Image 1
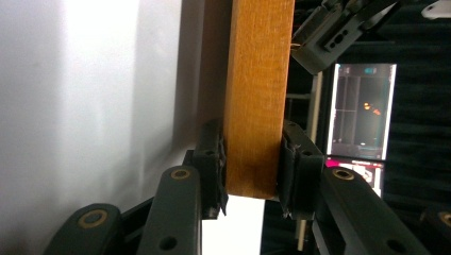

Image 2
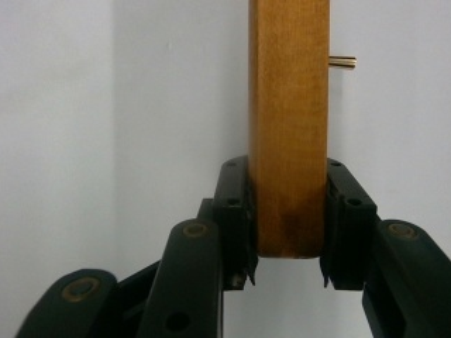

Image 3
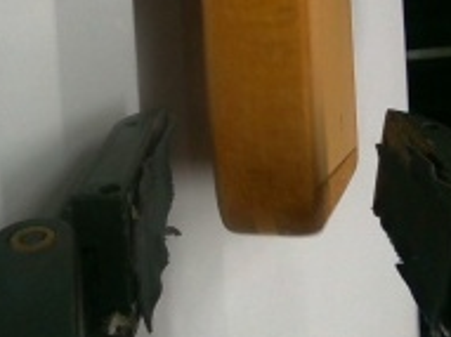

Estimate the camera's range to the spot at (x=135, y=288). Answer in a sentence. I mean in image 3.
Judging by eye, the spot at (x=135, y=288) is 70 millimeters from the camera.
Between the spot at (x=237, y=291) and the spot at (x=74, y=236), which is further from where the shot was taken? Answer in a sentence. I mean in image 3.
Of the spot at (x=74, y=236) and the spot at (x=237, y=291), the one farther from the camera is the spot at (x=237, y=291).
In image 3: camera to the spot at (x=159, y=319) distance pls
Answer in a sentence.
From where the picture was taken, the spot at (x=159, y=319) is about 127 millimeters away.
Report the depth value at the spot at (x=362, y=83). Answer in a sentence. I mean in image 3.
Seen from the camera, the spot at (x=362, y=83) lies at a depth of 296 millimeters.
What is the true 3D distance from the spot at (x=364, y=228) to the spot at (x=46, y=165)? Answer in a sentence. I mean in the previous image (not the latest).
The direct distance between the spot at (x=364, y=228) and the spot at (x=46, y=165) works out to 168 millimeters.
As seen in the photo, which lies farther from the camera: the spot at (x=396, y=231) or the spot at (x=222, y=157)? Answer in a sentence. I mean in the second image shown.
Between the spot at (x=396, y=231) and the spot at (x=222, y=157), the greater distance from the camera belongs to the spot at (x=222, y=157).
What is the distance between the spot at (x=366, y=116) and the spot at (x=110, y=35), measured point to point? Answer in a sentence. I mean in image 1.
Going straight from the spot at (x=366, y=116) to the spot at (x=110, y=35) covers 1929 millimeters.
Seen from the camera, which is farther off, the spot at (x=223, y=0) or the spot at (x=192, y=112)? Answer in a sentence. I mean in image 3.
Of the spot at (x=223, y=0) and the spot at (x=192, y=112), the one with the larger depth is the spot at (x=192, y=112).
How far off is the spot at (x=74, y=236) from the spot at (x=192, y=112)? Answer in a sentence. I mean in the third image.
As the crow flies, the spot at (x=192, y=112) to the spot at (x=74, y=236) is 82 millimeters.
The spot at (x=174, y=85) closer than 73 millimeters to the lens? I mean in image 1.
No
